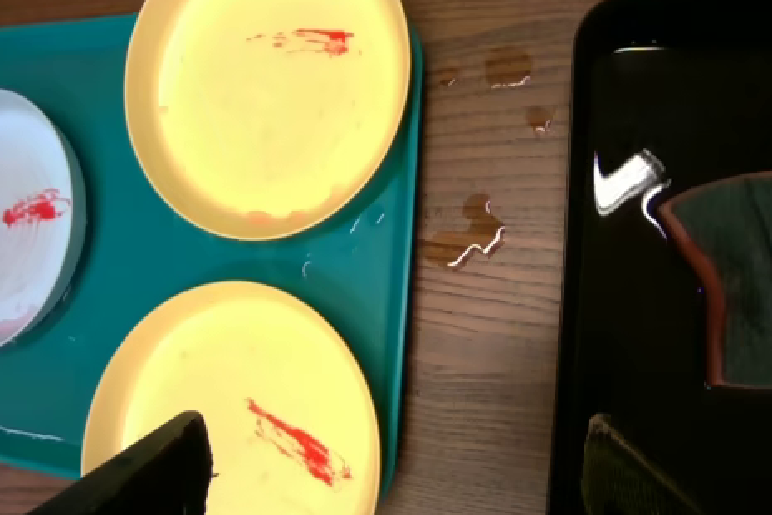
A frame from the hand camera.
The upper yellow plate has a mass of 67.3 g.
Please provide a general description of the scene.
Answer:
Two yellow plates and a partly visible white dish, all bearing red smears, rest on a teal tray at the left. At the right, a black tray holds a dark green item with a reddish-brown edge. The wood-grain surface between the trays has several small puddles of clear liquid.
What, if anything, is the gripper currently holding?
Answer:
Nothing; it is empty.
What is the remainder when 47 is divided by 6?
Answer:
The remainder is 5.
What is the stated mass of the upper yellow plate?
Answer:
The stated mass of the upper yellow plate is 67.3 g.
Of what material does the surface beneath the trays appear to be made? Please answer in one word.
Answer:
Wood
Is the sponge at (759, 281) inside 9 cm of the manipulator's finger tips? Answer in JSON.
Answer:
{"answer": false}
